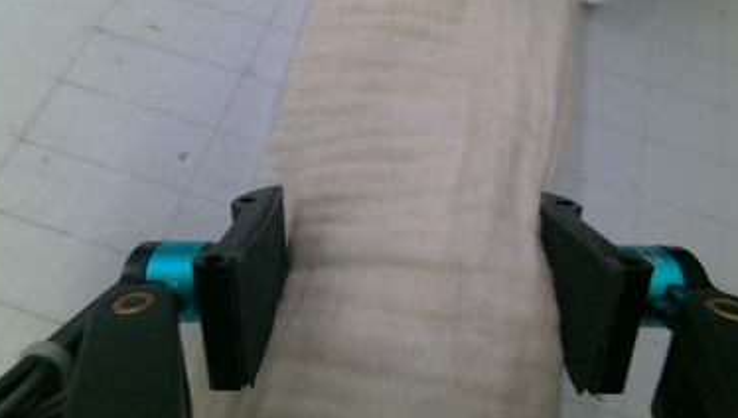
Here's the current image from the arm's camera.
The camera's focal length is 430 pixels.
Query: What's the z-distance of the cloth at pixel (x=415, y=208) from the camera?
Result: about 9.1 cm
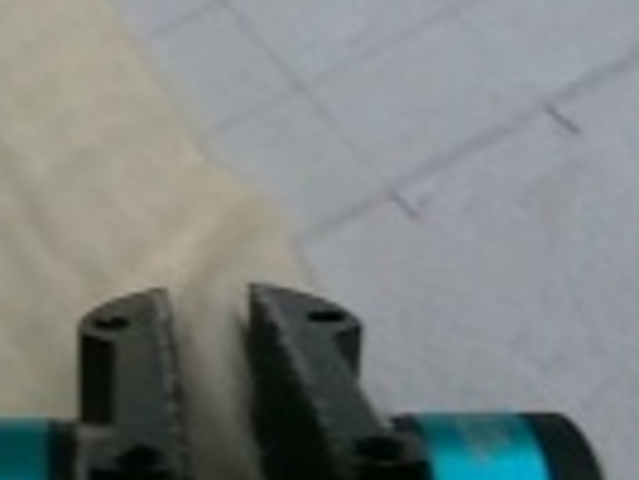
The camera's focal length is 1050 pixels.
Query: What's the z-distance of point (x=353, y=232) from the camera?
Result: about 13.2 cm
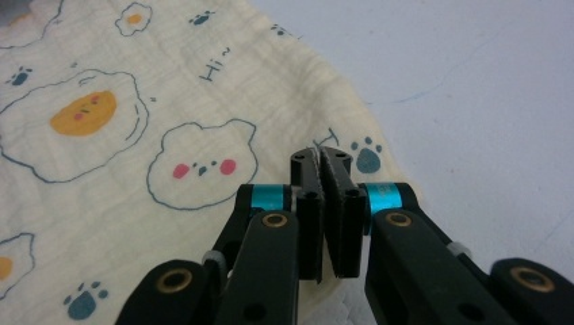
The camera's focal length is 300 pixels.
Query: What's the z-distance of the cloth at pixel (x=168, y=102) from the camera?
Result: about 16.0 cm
